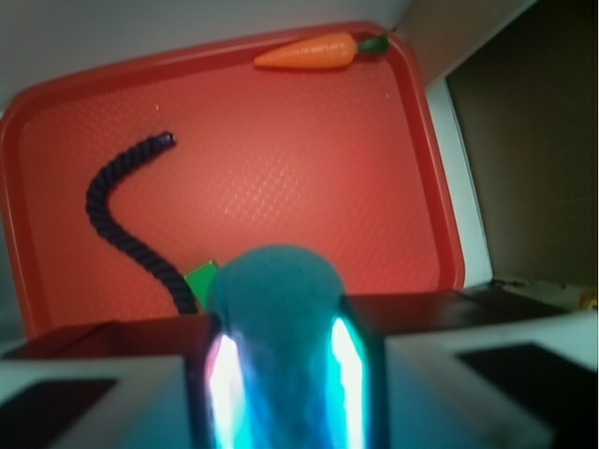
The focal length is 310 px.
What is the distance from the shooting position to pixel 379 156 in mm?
298

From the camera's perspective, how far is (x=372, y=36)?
0.287 metres

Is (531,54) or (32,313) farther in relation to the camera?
(32,313)

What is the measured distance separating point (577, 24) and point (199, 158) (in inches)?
11.90

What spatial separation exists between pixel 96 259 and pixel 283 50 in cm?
25.5

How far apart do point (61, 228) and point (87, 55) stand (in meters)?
0.157

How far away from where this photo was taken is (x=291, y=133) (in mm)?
291

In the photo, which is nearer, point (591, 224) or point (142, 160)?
point (591, 224)

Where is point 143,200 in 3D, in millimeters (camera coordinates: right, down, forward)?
(-128, -26, 277)

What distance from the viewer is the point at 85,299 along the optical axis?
0.887 ft

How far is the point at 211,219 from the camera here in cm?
28.2

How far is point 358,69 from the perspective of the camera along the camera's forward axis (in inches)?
11.72

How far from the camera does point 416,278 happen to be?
0.982 ft

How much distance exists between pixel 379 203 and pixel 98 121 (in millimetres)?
275

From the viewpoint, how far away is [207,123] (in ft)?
0.933

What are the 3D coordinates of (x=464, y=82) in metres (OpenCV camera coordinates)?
(0.175, -0.142, 0.287)

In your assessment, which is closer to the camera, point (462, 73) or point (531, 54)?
point (531, 54)

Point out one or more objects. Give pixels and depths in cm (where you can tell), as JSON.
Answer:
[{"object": "red tray", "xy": [411, 167], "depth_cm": 30.1}, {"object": "blue ball", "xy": [272, 290]}, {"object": "rope", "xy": [99, 213]}]
